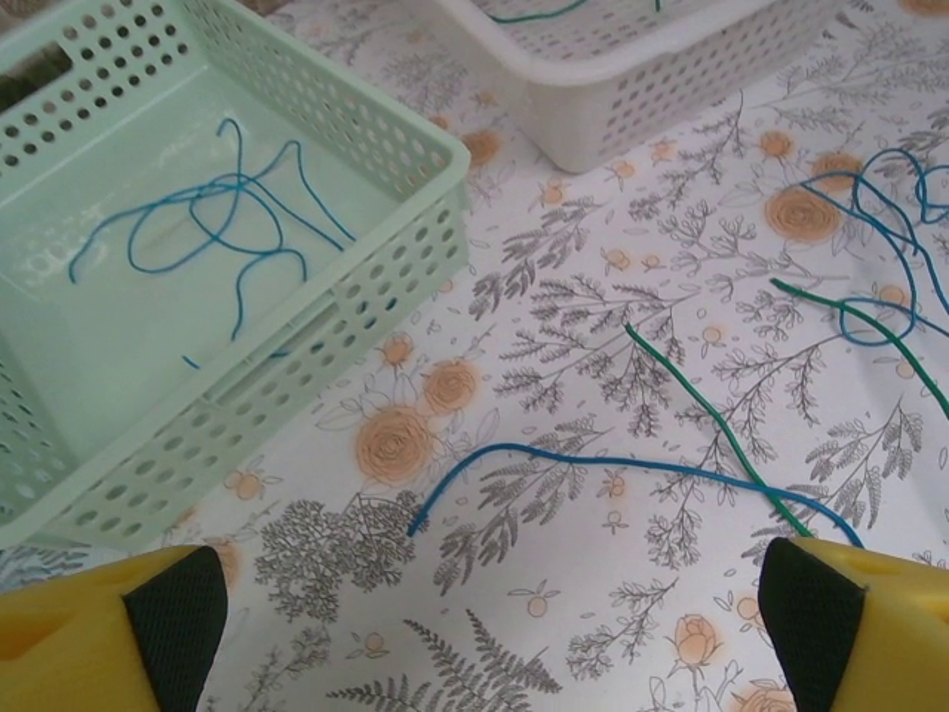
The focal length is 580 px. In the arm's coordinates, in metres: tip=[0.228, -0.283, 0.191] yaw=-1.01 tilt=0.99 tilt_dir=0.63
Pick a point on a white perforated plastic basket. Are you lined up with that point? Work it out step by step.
White perforated plastic basket: at (598, 77)
Going straight down, the gripper lands at: (539, 646)
Offset right in the image ≈ 0.045 m
Offset up in the image ≈ 0.213 m
Image right, in the arm's axes = (cos(yaw), sin(yaw)) = (cos(-1.01), sin(-1.01)) = (0.532, -0.847)
Image up, in the arm's axes = (-sin(yaw), cos(yaw)) = (0.847, 0.532)
Move = offset right × image right + offset up × image up = 0.045 × (0.532, -0.847) + 0.213 × (0.847, 0.532) = (0.204, 0.075) m
Goal = tip + move = (0.228, -0.283) + (0.204, 0.075) = (0.432, -0.208) m
Length of the move = √(0.204² + 0.075²) = 0.217 m
Lined up (within 0.02 m)? 0.217 ≥ 0.02, so no
